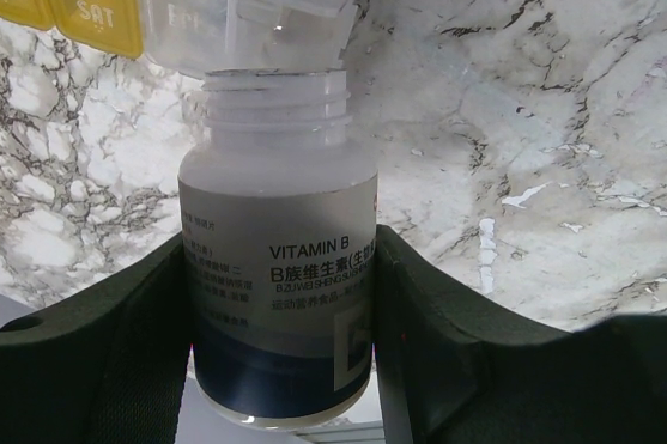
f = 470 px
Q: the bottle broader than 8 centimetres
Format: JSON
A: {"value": false}
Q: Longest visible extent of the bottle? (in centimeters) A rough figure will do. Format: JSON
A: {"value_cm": 8}
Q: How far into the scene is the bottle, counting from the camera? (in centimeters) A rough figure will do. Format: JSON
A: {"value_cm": 10}
